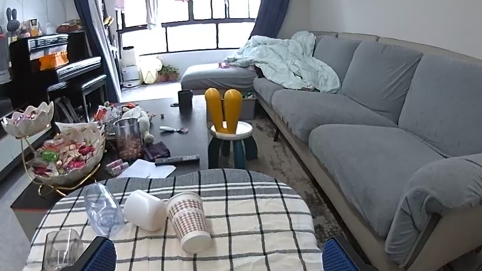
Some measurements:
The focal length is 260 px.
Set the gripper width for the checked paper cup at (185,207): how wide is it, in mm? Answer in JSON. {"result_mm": 55}
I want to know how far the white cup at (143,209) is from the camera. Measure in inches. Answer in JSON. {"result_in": 17.4}
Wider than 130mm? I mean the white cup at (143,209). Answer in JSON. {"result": false}
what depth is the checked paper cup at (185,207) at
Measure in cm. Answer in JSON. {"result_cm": 43.1}
